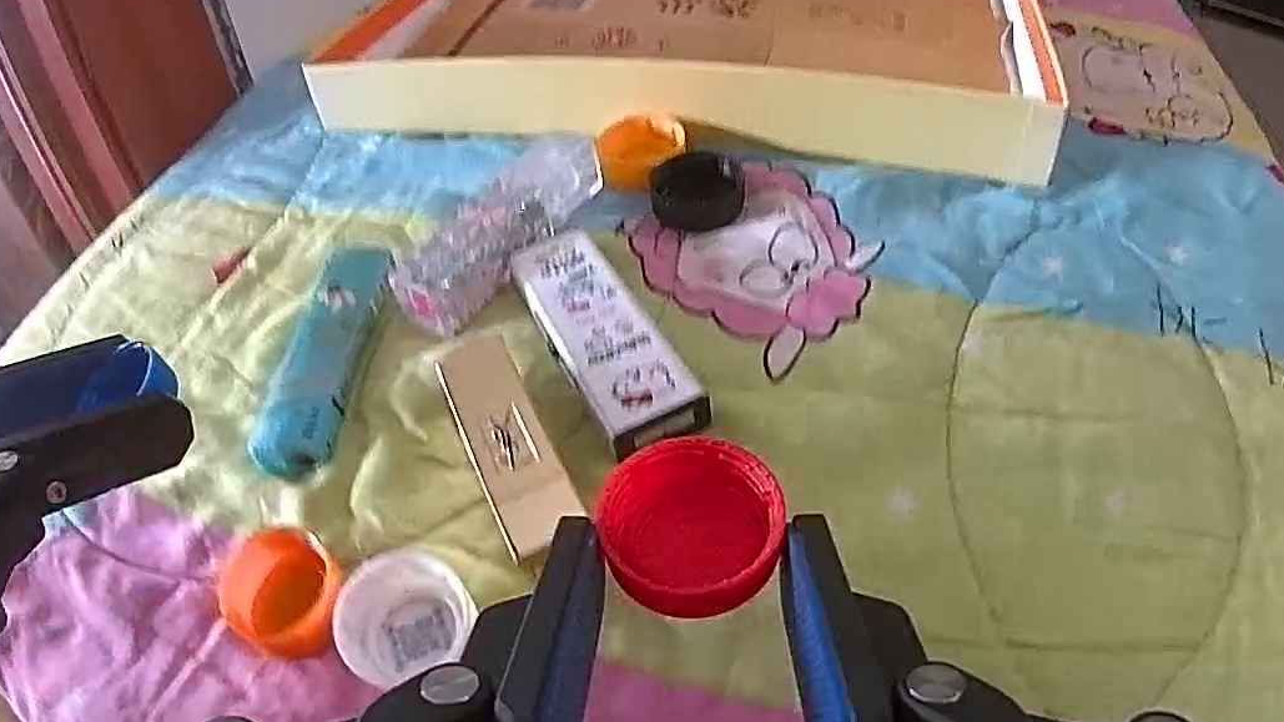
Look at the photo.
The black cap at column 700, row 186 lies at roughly 9.6 inches from the camera.
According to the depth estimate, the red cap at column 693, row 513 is 5.0 inches from the camera.
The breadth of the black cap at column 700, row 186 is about 1.2 inches.
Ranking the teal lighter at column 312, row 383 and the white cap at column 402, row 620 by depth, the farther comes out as the teal lighter.
